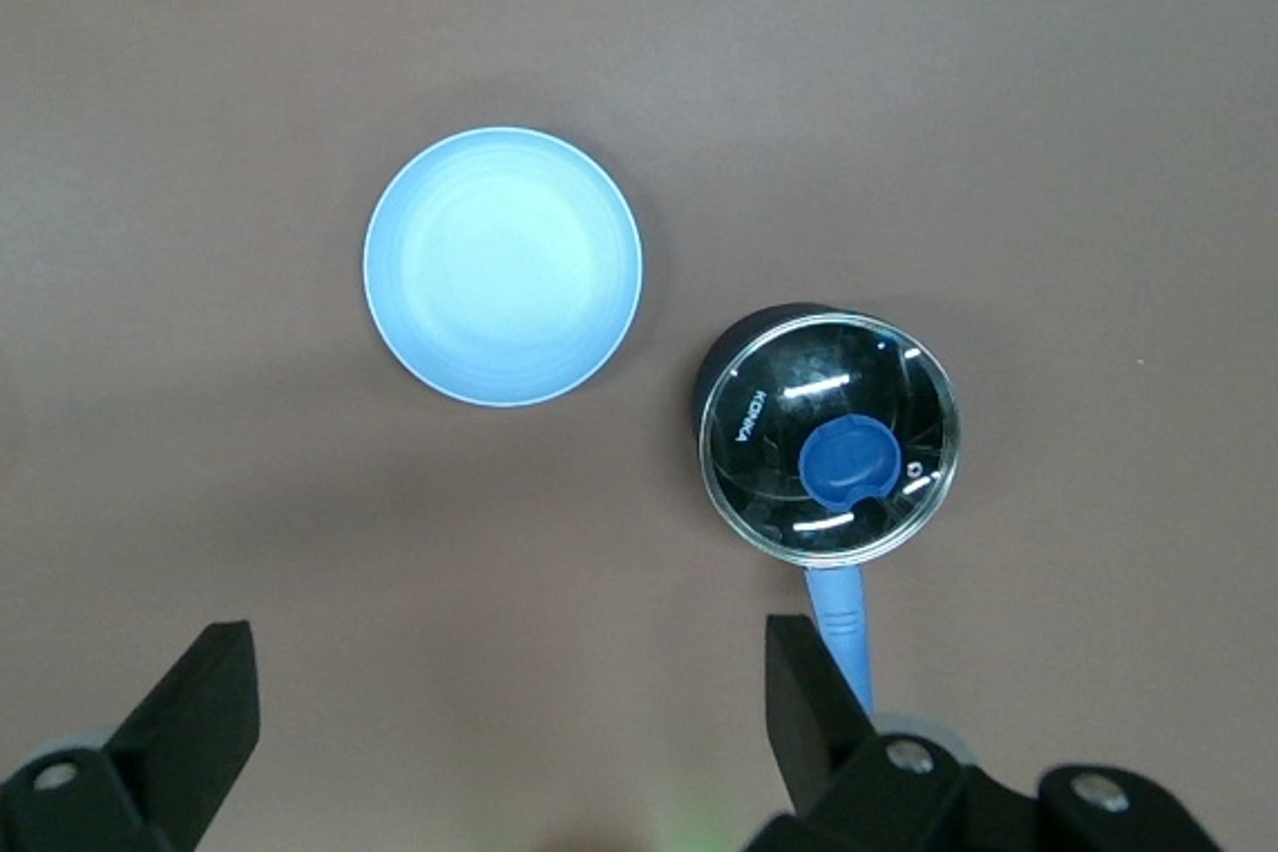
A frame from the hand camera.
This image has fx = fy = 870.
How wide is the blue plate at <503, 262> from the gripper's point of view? Maybe 0.202 meters.
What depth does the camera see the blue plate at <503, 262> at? Depth: 0.644 meters.
